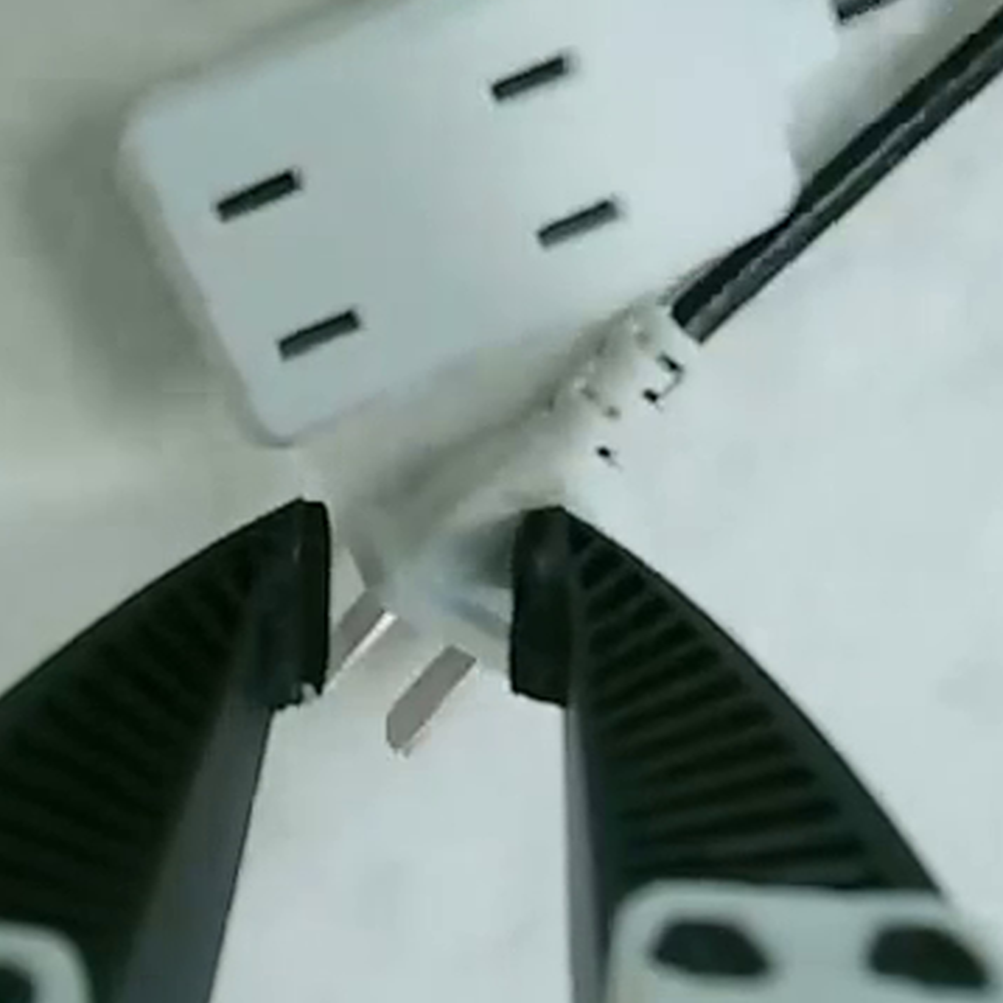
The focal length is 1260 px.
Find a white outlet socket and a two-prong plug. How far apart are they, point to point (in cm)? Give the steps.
White outlet socket: pixel (446, 166), depth ≈ 9.4 cm
Two-prong plug: pixel (452, 528), depth ≈ 12.9 cm
Difference in the image plane ≈ 3.1 cm
Depth difference = 12.9 - 9.4 = 3.5 cm
Total distance = sqrt(difference in the image plane^2 + depth difference^2) = sqrt(3.1^2 + 3.5^2) = 4.7 cm
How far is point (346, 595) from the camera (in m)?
0.138
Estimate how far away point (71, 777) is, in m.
0.092
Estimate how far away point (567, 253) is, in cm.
9.7
